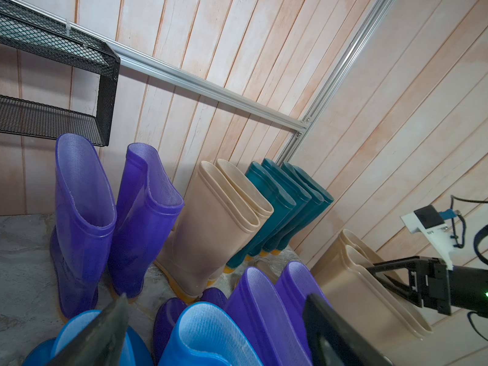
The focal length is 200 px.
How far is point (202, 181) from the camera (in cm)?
38.1
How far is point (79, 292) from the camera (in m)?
0.295
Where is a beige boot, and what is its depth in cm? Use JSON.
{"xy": [218, 220], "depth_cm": 35.4}
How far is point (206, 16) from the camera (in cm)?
44.4
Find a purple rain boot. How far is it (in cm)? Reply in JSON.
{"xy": [151, 203], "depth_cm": 26.6}
